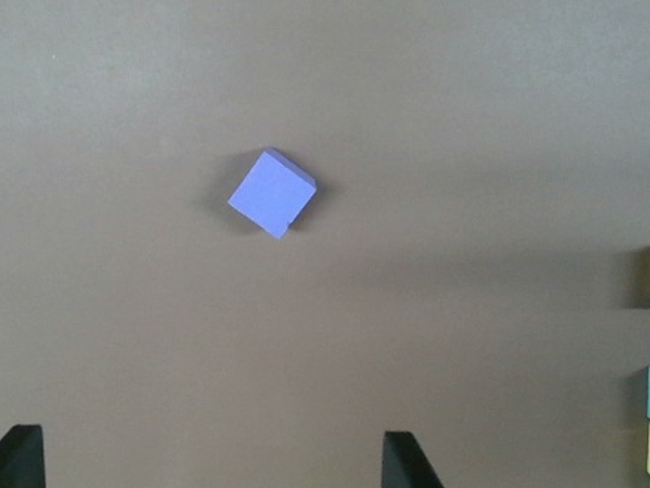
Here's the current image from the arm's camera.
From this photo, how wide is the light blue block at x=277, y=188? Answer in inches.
2.3 in
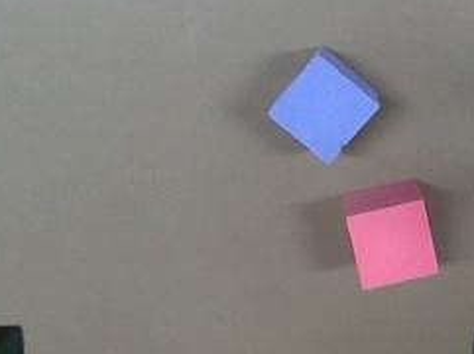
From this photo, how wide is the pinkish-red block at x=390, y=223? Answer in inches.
2.3 in
